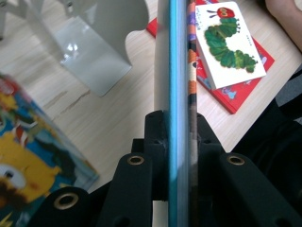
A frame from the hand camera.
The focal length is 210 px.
Which is at less depth: the book at (177, 57) or the surface at (272, 79)? book at (177, 57)
Estimate depth: the surface at (289, 169). Answer in millimeters. 439
How far off is the surface at (116, 60) from whoever took this picture? Answer in millimeters. 377
Estimate, in the real 3D scene, the distance from the book at (177, 57) to the surface at (299, 120). Answer in millimeters. 1649
Compute the depth of the surface at (136, 25) in camera coordinates. Answer in millimeters. 279
